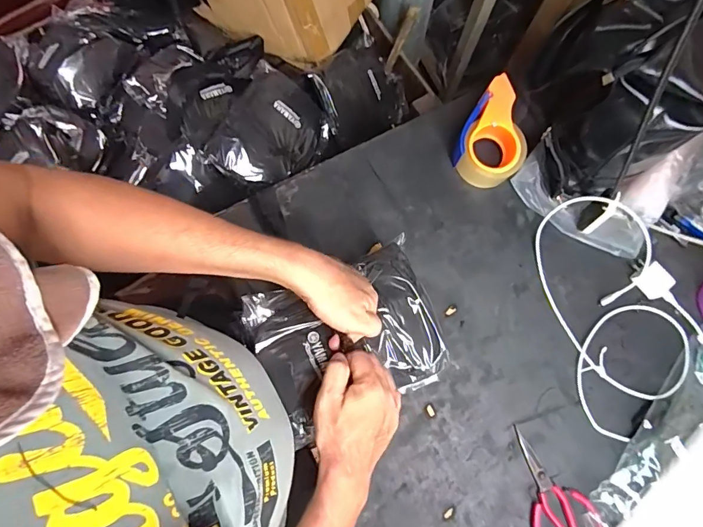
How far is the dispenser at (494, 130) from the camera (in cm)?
67.0
